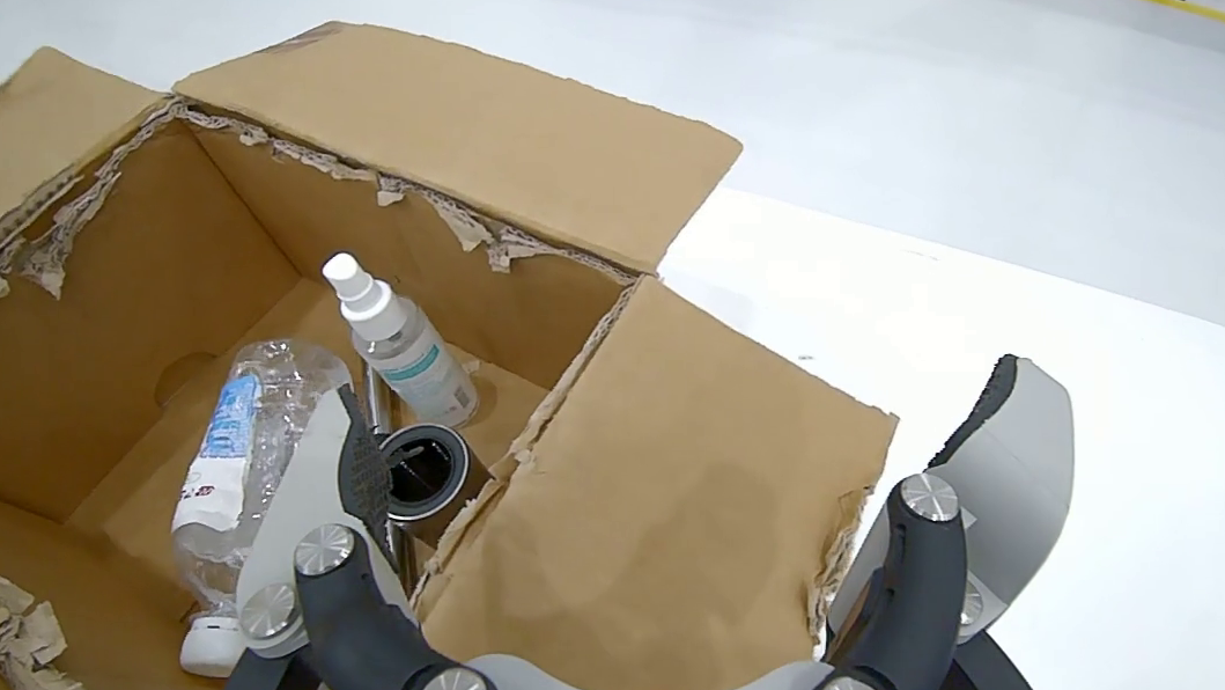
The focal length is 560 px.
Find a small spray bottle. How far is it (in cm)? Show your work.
Pixel: (399, 347)
Endpoints: (367, 363), (427, 318)
Apparent size = sqrt((427 - 367)**2 + (363 - 318)**2) = 75 px
True size ~ 3.9 cm
Depth = focal length * true size / apparent size = 560 * 3.9 / 75 = 29.1 cm
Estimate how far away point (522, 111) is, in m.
0.29
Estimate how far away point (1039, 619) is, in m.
0.31
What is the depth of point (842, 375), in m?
0.40
